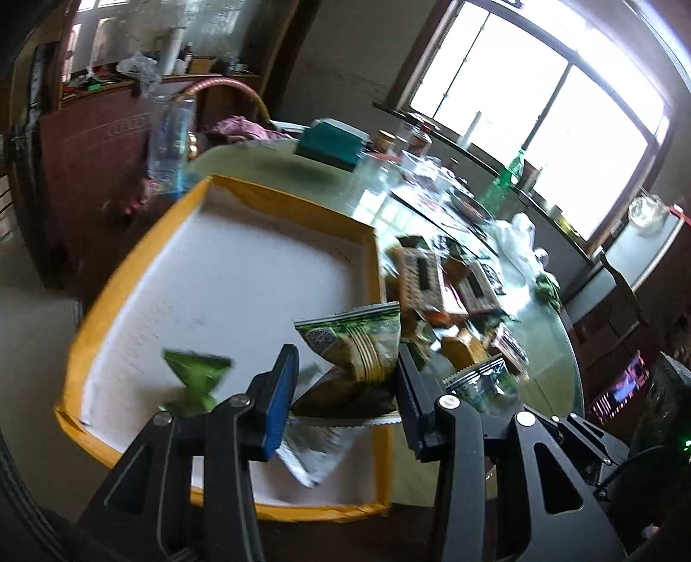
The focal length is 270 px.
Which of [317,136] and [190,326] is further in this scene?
[317,136]

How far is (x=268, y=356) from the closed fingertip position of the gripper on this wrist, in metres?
0.105

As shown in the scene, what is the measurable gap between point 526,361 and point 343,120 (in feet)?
5.866

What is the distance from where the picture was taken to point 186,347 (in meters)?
0.184

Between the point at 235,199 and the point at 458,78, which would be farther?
the point at 458,78

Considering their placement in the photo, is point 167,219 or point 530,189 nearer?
point 167,219

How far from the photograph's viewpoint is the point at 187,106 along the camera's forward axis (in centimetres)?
30.9

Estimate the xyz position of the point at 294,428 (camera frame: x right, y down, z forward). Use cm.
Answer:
(-3.5, 10.3, 16.9)

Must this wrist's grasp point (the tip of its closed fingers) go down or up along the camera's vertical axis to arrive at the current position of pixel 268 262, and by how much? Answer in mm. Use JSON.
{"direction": "up", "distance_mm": 59}

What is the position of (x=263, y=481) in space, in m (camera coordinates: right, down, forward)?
(-0.054, 0.135, 0.140)

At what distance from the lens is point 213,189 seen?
0.291 m

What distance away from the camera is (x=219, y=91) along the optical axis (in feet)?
3.377

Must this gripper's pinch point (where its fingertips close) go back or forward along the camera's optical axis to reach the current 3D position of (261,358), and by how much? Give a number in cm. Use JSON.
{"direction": "forward", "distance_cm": 7.7}

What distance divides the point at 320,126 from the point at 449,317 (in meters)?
0.447

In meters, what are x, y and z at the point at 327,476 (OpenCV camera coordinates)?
(-0.011, 0.141, 0.159)

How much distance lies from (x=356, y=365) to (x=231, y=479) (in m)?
0.063

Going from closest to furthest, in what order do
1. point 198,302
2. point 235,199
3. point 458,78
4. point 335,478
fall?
1. point 335,478
2. point 198,302
3. point 235,199
4. point 458,78

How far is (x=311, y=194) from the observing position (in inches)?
17.83

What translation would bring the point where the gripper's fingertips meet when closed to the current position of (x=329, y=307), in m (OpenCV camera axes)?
(-0.013, -0.012, 0.143)

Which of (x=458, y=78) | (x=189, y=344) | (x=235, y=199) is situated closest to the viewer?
(x=189, y=344)

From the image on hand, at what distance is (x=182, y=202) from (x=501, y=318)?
0.463 m

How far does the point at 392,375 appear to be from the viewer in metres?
0.100

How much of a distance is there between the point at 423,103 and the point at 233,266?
1.822 meters

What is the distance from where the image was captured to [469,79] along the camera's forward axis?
3.938 ft

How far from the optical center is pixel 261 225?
1.031 ft

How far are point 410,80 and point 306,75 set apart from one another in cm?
70.4

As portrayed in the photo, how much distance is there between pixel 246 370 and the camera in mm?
196
